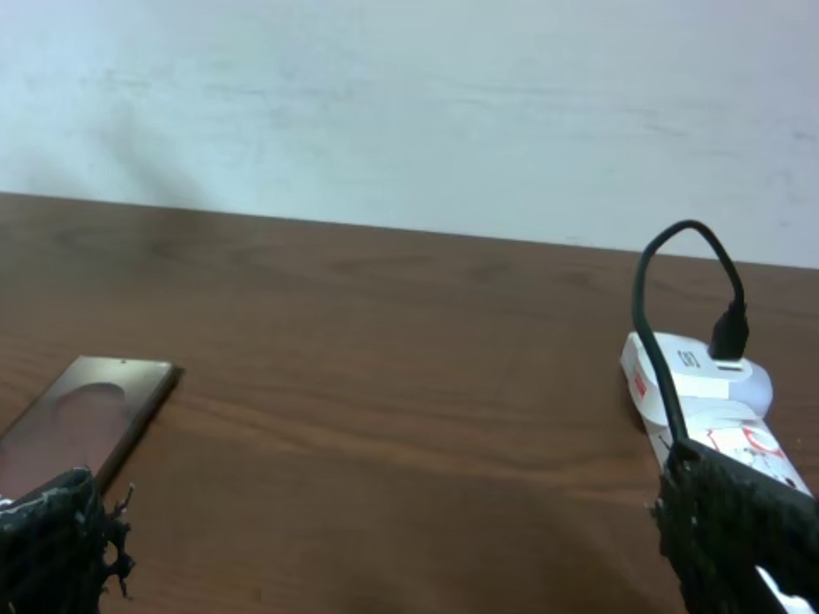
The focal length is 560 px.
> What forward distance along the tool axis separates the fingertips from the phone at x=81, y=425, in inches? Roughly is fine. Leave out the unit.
8
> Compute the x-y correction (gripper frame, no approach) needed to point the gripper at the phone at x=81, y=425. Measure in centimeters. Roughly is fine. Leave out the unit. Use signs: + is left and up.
(+17, -13)
